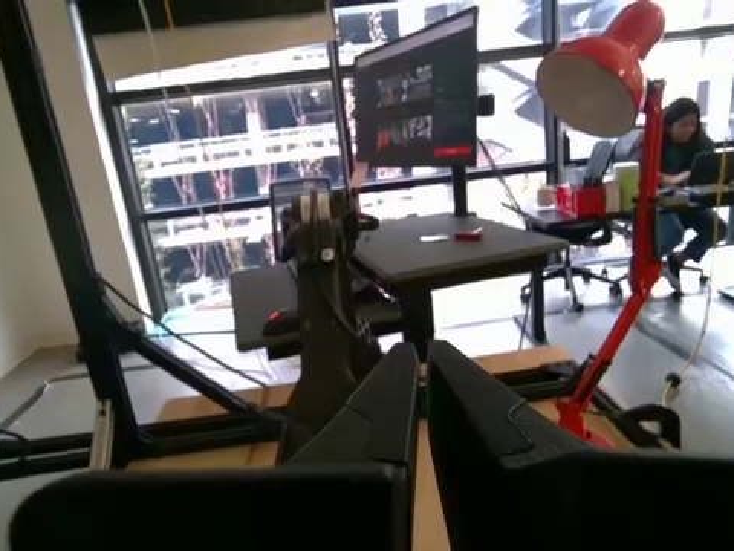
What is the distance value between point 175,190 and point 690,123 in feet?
10.790

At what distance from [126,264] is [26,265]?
618mm

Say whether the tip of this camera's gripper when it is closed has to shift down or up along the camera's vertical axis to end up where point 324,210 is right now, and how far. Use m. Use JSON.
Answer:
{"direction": "up", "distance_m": 0.087}

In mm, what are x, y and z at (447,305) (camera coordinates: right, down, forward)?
(576, 215, 3550)

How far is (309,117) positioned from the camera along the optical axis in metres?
3.521

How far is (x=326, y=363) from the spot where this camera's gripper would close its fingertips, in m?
0.318

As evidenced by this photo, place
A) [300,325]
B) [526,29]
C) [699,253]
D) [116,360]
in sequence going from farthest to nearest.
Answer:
[526,29] > [699,253] > [116,360] > [300,325]

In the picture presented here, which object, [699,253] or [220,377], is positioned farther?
[699,253]

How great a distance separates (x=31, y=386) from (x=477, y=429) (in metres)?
3.712

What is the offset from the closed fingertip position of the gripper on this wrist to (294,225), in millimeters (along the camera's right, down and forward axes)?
(-84, -69, 387)

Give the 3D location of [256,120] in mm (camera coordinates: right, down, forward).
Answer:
(-789, -1102, 3509)

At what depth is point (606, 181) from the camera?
2.387m

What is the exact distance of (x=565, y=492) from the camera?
41mm

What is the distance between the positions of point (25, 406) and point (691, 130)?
4033mm

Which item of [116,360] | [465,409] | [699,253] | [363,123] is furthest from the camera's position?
[699,253]

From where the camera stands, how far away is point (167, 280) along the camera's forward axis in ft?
12.251

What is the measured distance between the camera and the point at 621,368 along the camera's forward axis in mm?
2539

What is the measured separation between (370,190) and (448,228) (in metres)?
2.331

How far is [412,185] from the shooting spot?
12.160ft

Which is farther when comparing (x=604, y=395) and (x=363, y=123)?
(x=363, y=123)

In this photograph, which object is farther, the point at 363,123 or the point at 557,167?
the point at 557,167

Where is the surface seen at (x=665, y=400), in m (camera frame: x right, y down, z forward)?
(1.346, 0.562, 2.198)

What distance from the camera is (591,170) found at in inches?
106.57

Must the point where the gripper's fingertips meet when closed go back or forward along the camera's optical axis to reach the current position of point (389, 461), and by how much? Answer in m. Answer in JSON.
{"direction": "back", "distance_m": 0.051}

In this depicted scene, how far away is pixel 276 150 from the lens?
3561 mm

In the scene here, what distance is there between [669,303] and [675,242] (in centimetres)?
63.9

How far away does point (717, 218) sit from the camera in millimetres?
2525
